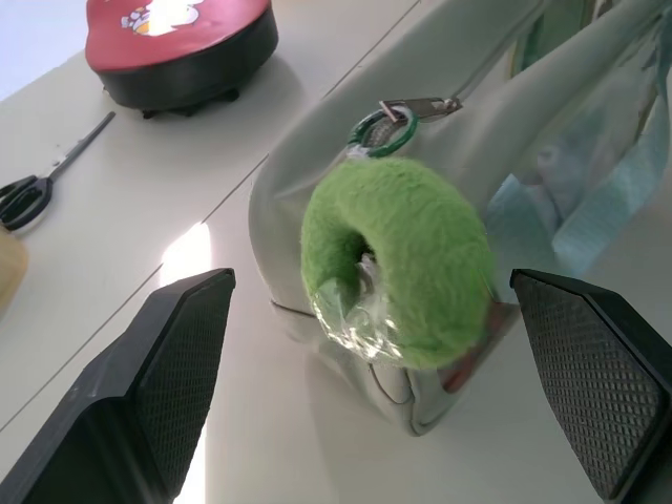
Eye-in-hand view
nearer to lens (the point at (192, 355) / the point at (288, 84)): The point at (192, 355).
nearer to lens (the point at (206, 334) / the point at (124, 378)): The point at (124, 378).
nearer to lens (the point at (78, 139) / the point at (105, 352)): The point at (105, 352).
